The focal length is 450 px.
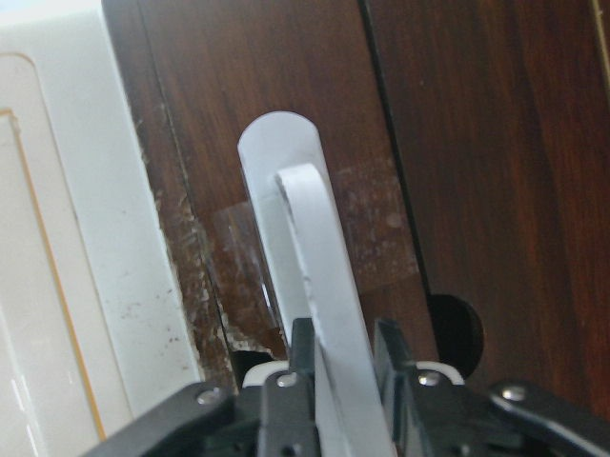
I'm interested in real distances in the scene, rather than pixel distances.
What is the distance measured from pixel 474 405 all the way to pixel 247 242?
9.4 centimetres

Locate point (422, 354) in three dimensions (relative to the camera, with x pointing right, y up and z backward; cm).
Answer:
(4.3, -5.1, -17.6)

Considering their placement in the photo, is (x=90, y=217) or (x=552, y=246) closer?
(x=90, y=217)

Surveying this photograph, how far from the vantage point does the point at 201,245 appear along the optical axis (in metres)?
0.162

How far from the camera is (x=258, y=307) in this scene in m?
0.165

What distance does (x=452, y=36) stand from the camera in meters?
0.176

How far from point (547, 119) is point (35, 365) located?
21.9 centimetres

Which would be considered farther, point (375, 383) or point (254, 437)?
point (375, 383)

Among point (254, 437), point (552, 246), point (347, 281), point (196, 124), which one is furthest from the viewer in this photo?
point (552, 246)

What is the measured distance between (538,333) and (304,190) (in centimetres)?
12.0

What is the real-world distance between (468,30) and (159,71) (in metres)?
0.120

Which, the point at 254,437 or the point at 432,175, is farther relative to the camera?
the point at 432,175

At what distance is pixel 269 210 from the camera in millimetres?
158

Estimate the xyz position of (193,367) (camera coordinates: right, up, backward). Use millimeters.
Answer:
(-45, -53, -168)

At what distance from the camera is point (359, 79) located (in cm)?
17.0

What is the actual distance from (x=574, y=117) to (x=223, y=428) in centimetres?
17.9

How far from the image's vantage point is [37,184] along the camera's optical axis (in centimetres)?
15.8

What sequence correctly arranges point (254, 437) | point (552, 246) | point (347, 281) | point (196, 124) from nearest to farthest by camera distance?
point (254, 437) → point (347, 281) → point (196, 124) → point (552, 246)

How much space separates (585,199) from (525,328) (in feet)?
0.197

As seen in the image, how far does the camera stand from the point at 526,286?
0.602 feet

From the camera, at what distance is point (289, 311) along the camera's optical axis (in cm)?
15.9

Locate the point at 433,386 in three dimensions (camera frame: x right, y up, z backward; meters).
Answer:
(0.028, -0.037, -0.105)

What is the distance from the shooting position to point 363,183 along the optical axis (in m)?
0.171
